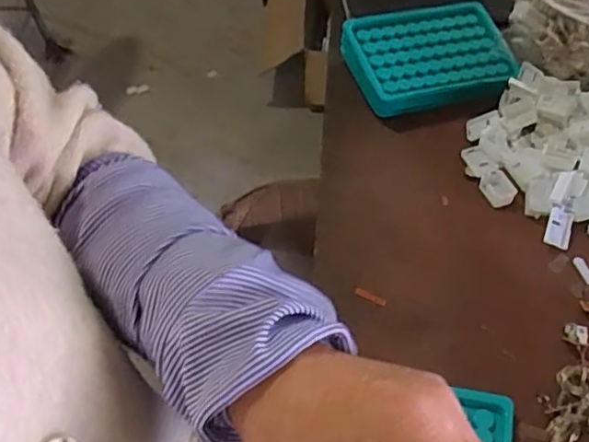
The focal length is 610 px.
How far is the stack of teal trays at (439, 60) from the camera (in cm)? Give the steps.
Edge pixels: (350, 75), (509, 46)
Physical size ≈ 13.7 cm
Size in pixels = sqrt((509 - 350)^2 + (75 - 46)^2) = 162 px
Distance = focal length * physical size / size in pixels = 610 * 13.7 / 162 = 51.6 cm
